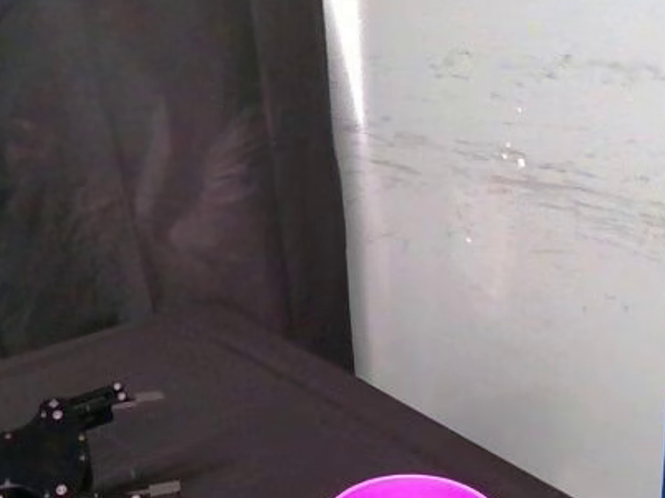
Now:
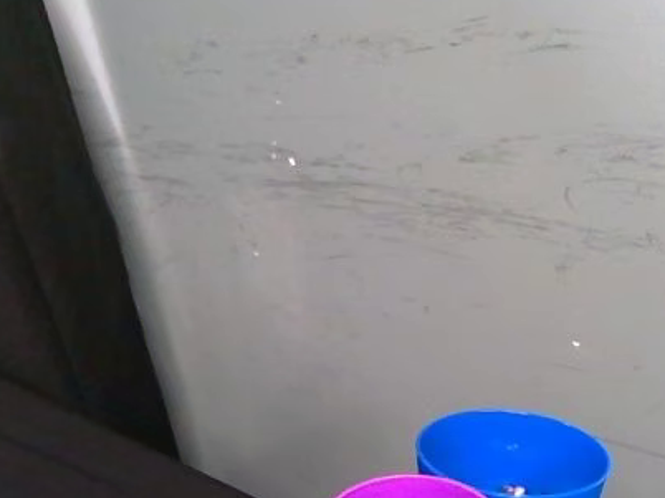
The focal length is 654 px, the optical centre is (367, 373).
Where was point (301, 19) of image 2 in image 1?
[558, 40]
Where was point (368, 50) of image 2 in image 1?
[617, 73]
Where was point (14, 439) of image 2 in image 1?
[267, 365]
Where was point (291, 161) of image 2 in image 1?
[521, 162]
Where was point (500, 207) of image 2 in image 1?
out of view
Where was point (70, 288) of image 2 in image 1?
[303, 250]
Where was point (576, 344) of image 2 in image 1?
out of view
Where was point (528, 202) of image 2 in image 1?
out of view
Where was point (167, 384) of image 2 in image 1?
[356, 345]
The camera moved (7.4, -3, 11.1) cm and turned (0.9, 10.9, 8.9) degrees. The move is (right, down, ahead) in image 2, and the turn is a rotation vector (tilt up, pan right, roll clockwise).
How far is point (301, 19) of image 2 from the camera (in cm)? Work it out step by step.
Same point in image 1: (558, 40)
Lens distortion: small
Without the rotation = (558, 40) rotated by (-0.9, -10.9, -8.9) degrees = (378, 47)
Shift in x = 378 - 301 = 77 px
Pixels from centre = 378 - 367 = 11 px
Depth = (focal length * move right - pixels from centre * move ahead) / shift = (654 * 7.4 - 11 * 11.1) / 77 = (4839.6 - 122.1) / 77 = 4717.5 / 77 = 61.3 cm
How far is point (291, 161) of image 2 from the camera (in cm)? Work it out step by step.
Same point in image 1: (521, 162)
Lens distortion: small
Without the rotation = (521, 162) rotated by (-0.9, -10.9, -8.9) degrees = (361, 166)
Shift in x = 361 - 291 = 70 px
Pixels from centre = 361 - 367 = -6 px
Depth = (focal length * move right - pixels from centre * move ahead) / shift = (654 * 7.4 - (-6) * 11.1) / 70 = (4839.6 - (-66.6)) / 70 = 4906.2 / 70 = 70.1 cm
